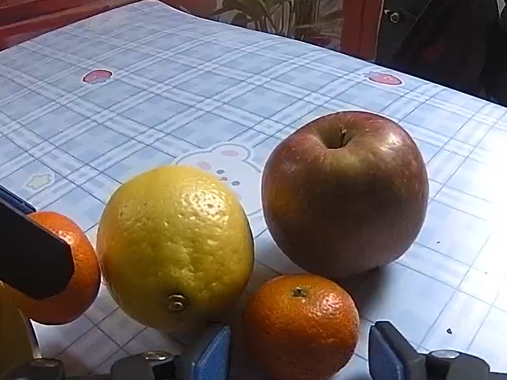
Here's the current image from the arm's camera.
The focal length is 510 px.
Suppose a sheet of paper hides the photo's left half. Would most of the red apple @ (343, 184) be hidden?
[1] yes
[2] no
[2]
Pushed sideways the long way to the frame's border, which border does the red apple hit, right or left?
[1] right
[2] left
[2]
